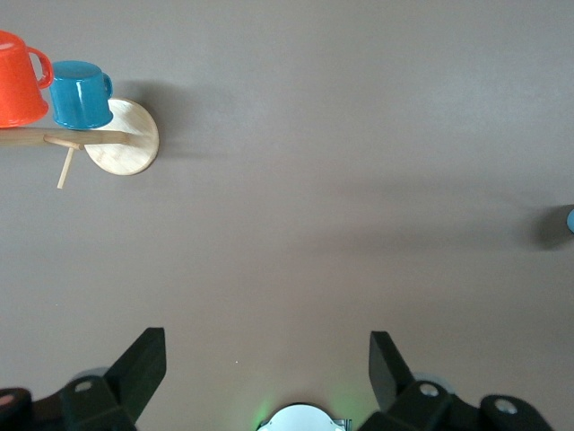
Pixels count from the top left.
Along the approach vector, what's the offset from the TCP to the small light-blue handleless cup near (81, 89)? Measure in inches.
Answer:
11.7 in
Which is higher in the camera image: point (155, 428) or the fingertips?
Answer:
the fingertips
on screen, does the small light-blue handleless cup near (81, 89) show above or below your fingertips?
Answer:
above
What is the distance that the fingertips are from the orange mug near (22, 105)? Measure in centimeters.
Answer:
35.0 cm
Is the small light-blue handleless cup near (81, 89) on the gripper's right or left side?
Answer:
left
